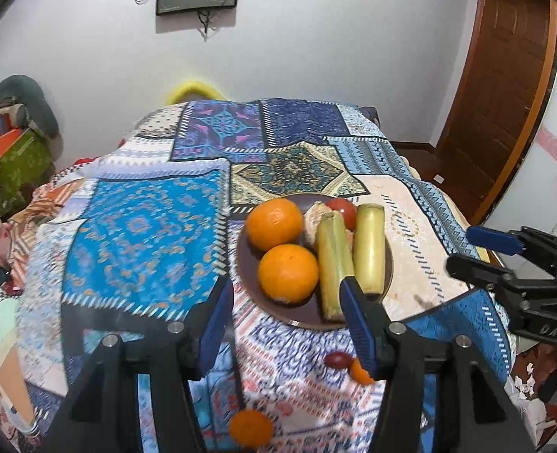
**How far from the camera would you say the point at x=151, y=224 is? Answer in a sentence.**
The depth of the point at x=151, y=224 is 29.3 cm.

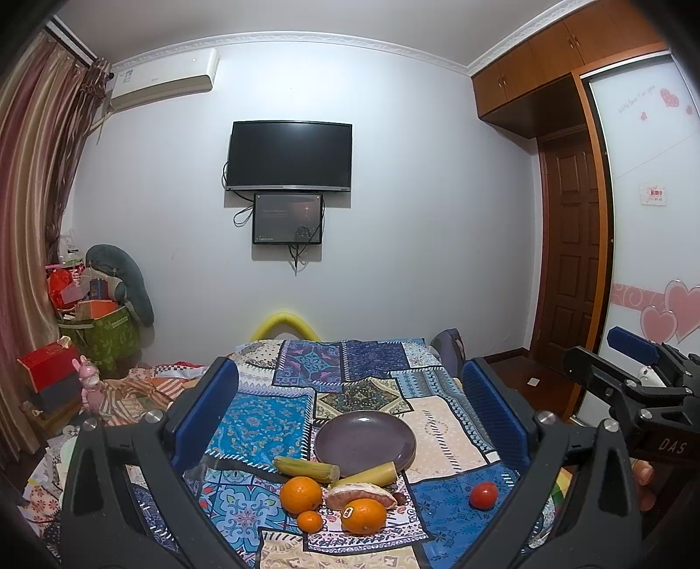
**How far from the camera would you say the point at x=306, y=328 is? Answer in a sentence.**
The depth of the point at x=306, y=328 is 158.9 cm.

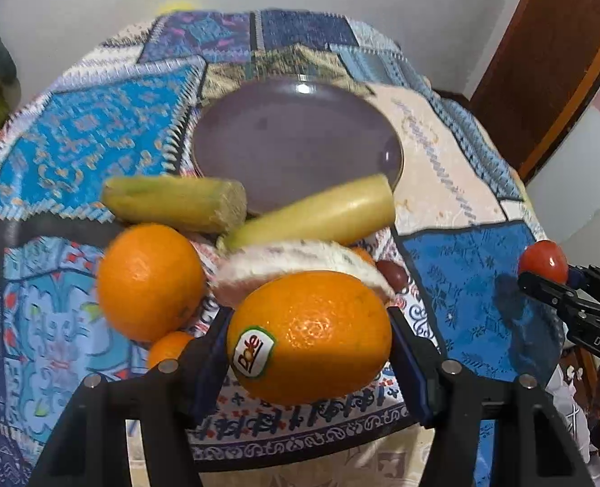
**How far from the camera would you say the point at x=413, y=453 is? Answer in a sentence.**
The depth of the point at x=413, y=453 is 11.6 cm.

